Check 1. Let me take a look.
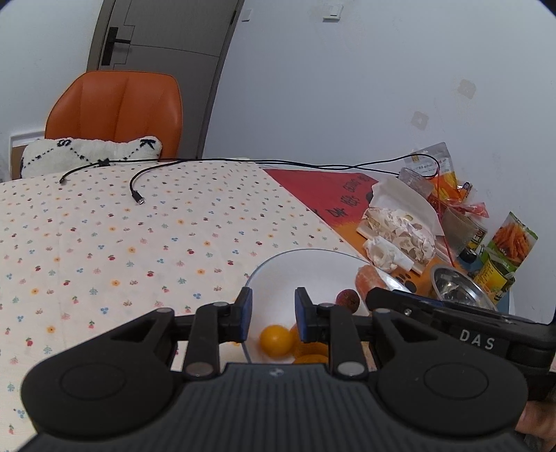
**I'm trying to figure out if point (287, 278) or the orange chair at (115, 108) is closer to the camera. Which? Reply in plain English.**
Depth-wise, of point (287, 278) and the orange chair at (115, 108), the nearer is point (287, 278).

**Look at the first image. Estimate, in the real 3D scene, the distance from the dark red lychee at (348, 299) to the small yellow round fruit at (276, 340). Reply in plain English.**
From the dark red lychee at (348, 299) to the small yellow round fruit at (276, 340) it is 3.9 inches.

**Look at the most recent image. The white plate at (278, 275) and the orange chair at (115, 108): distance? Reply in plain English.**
Going straight from the white plate at (278, 275) to the orange chair at (115, 108) covers 30.8 inches.

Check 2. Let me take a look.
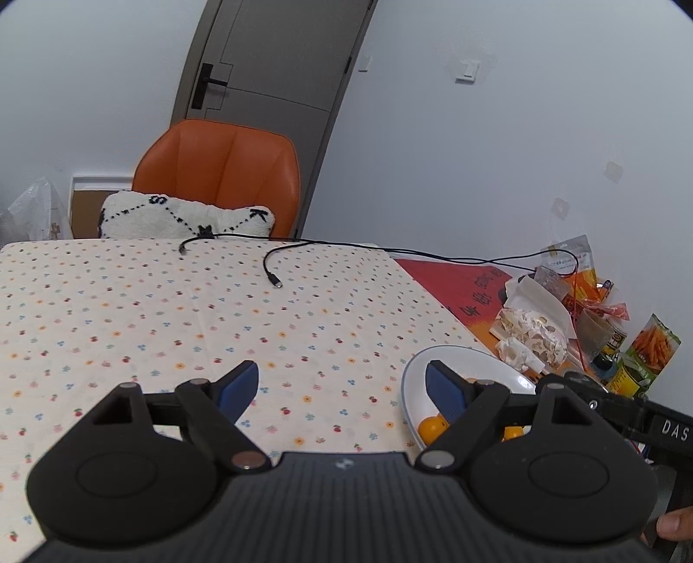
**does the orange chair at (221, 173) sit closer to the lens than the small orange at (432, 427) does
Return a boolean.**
false

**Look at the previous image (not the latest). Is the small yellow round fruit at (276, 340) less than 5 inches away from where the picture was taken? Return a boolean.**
false

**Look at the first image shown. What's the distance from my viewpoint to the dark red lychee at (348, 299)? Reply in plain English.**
The estimated depth of the dark red lychee at (348, 299) from the camera is 9.6 inches.

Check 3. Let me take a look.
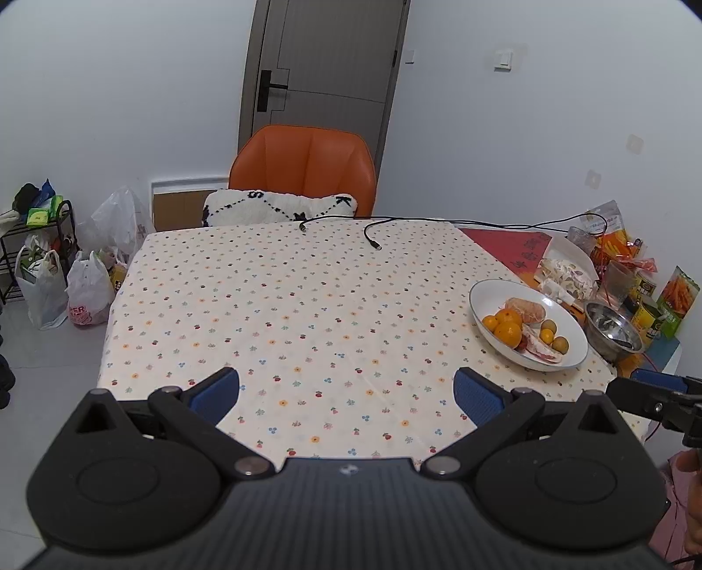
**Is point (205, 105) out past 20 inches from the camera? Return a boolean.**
true

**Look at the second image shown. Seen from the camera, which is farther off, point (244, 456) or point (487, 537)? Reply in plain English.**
Of point (244, 456) and point (487, 537), the one farther from the camera is point (244, 456).

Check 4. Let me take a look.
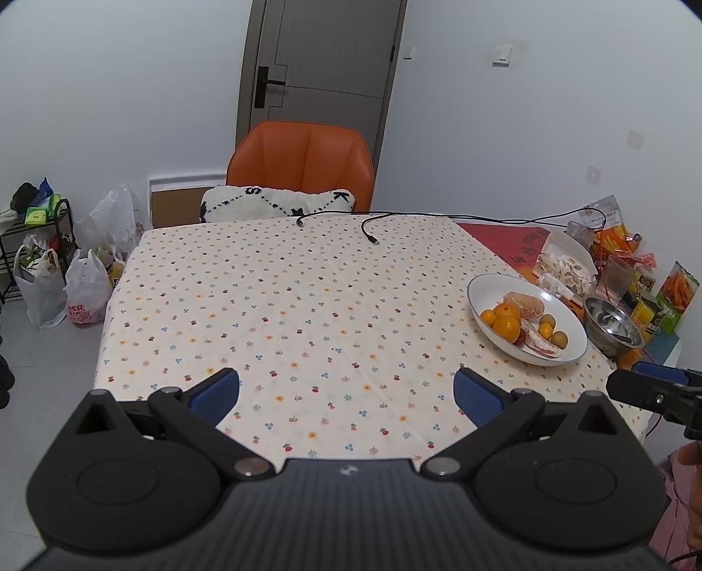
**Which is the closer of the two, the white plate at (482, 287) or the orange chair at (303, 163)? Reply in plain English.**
Of the white plate at (482, 287) and the orange chair at (303, 163), the shallower in depth is the white plate.

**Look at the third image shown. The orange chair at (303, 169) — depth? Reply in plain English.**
In camera coordinates, the orange chair at (303, 169) has a depth of 40.5 inches.

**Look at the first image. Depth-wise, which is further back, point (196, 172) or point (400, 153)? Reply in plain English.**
Comparing point (196, 172) with point (400, 153), the object at greater depth is point (400, 153).

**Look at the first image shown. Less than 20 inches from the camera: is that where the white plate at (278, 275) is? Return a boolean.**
true

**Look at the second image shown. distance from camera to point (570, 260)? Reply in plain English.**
Point (570, 260) lies at roughly 25.9 inches from the camera.

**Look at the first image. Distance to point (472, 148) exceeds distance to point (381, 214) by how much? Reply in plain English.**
The difference in camera distance, point (472, 148) minus point (381, 214), is 6.4 inches.

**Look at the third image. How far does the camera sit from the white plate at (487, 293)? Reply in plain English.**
Seen from the camera, the white plate at (487, 293) lies at a depth of 18.9 inches.

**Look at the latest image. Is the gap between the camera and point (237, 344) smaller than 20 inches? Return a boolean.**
true

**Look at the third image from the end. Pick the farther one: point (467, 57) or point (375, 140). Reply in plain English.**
Measured from the camera, the farther of point (467, 57) and point (375, 140) is point (375, 140).

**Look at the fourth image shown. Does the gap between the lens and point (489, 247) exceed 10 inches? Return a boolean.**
true

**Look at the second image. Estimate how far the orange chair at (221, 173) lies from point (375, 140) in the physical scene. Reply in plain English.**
The distance from point (375, 140) to the orange chair at (221, 173) is 32.8 inches.

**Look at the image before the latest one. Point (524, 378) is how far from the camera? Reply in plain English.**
Point (524, 378) appears at a camera distance of 14.5 inches.

